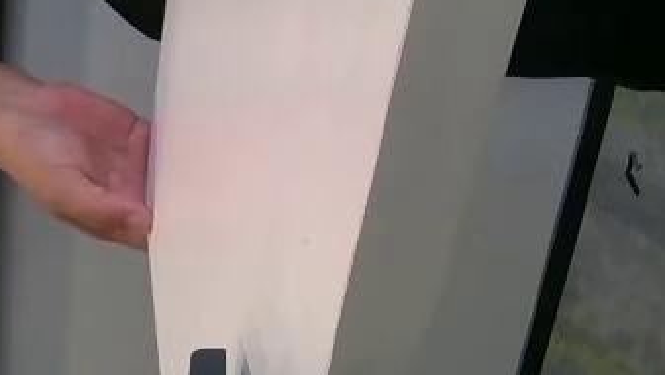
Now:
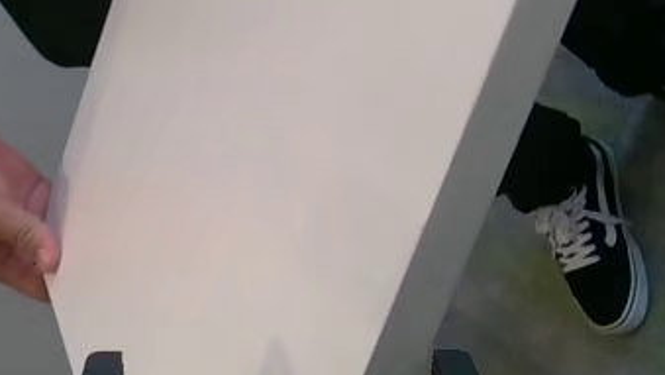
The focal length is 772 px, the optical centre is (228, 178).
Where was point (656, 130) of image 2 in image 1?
out of view
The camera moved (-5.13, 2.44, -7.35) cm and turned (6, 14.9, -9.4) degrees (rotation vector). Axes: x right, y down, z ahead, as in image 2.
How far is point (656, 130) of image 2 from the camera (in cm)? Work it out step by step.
Same point in image 1: out of view, so can't triangulate
Estimated depth ≈ 104.1 cm
